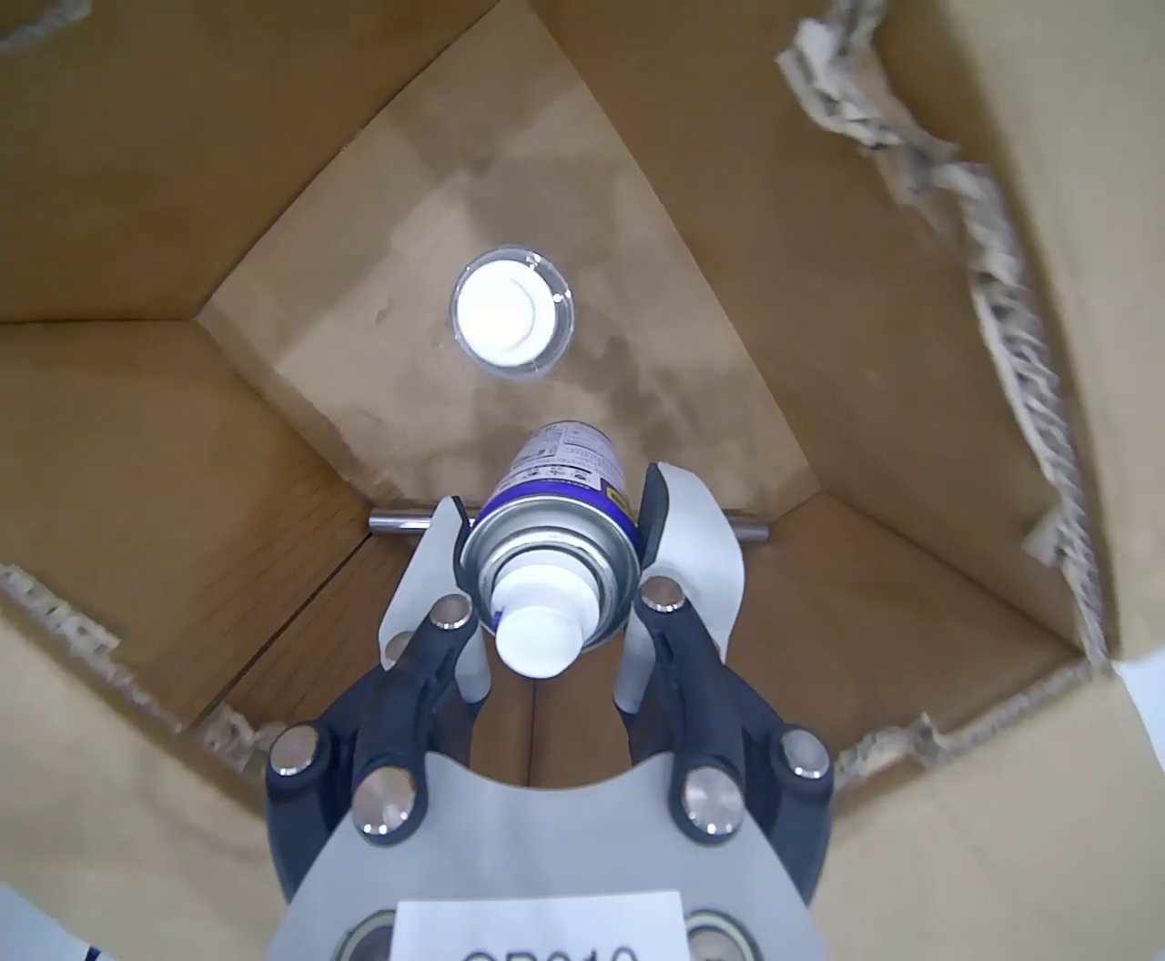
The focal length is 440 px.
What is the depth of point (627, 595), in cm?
9.7
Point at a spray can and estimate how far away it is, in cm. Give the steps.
Position in the image: (552, 545)
Edge pixels: (468, 576), (634, 524)
Apparent span = √((634 − 468)² + (576 − 524)²) = 174 px
Real span ≈ 4.0 cm
Distance from the camera = focal length × real span ÷ apparent span = 440 × 4.0 ÷ 174 = 10.1 cm
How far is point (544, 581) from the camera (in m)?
0.09
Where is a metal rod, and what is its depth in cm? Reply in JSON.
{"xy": [750, 529], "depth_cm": 24.8}
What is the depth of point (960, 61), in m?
0.06
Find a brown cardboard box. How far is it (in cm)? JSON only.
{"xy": [778, 331], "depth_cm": 18.2}
